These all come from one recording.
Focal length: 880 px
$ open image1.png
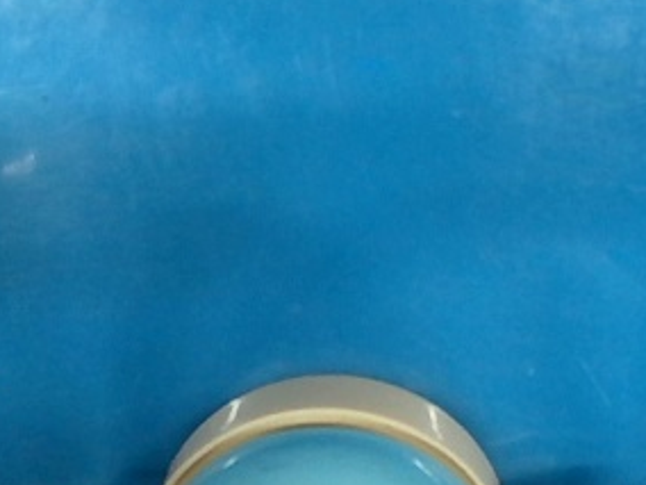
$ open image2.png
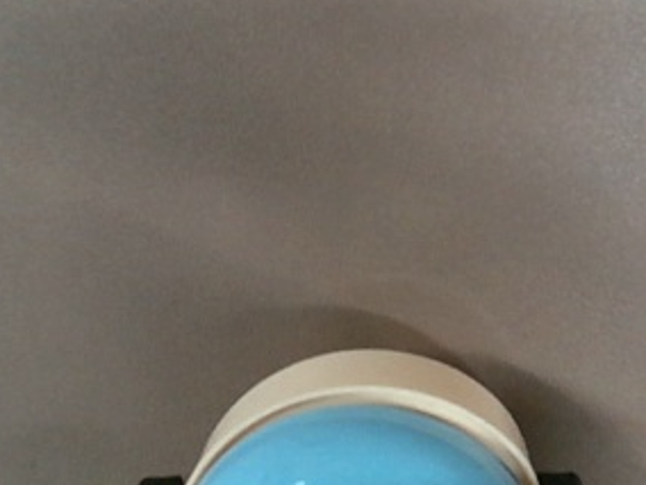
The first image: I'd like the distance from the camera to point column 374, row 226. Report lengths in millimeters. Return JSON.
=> {"result_mm": 148}
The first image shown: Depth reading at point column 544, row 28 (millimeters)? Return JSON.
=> {"result_mm": 137}
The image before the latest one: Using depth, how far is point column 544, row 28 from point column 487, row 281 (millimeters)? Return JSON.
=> {"result_mm": 43}
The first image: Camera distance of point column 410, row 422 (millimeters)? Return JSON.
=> {"result_mm": 144}
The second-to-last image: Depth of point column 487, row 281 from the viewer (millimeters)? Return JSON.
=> {"result_mm": 148}
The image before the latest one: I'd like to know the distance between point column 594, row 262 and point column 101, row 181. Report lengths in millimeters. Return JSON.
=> {"result_mm": 84}
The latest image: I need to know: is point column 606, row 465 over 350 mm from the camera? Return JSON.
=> {"result": false}
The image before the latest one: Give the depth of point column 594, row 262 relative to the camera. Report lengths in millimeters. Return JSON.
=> {"result_mm": 145}
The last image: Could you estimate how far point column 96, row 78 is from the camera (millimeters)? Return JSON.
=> {"result_mm": 167}
